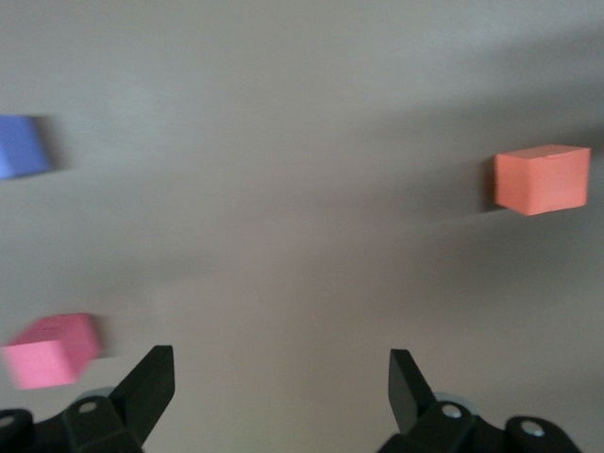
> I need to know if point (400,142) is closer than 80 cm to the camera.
Yes
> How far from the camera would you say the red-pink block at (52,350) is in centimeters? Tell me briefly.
Close to 40.4 cm.
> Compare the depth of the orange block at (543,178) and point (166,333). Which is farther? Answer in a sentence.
I think point (166,333).
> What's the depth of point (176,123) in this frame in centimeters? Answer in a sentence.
Its depth is about 39.6 cm.
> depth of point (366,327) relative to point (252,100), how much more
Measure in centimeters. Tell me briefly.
8.6 cm.
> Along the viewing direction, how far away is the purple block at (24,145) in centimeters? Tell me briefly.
37.3 cm.
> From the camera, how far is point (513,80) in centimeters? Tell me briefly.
Somewhere near 39.8 cm.
